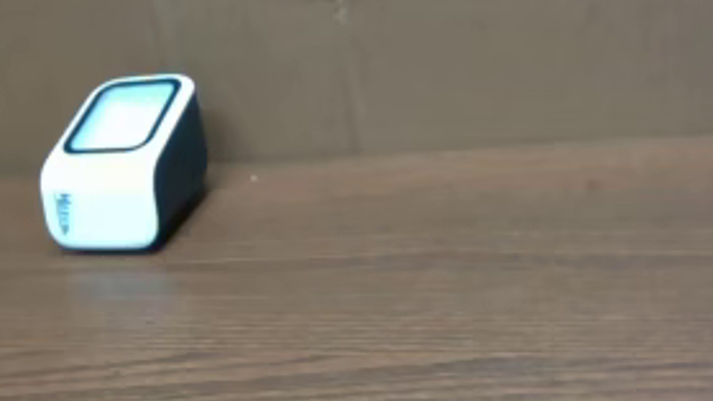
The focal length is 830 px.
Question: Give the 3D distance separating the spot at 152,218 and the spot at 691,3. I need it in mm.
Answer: 382 mm.

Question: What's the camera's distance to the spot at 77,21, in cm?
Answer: 65.5 cm.

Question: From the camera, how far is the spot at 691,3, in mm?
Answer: 557 mm.

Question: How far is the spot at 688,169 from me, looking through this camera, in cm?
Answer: 54.8 cm.

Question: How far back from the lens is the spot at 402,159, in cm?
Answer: 63.5 cm.

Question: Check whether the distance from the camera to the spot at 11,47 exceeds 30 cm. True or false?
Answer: True.

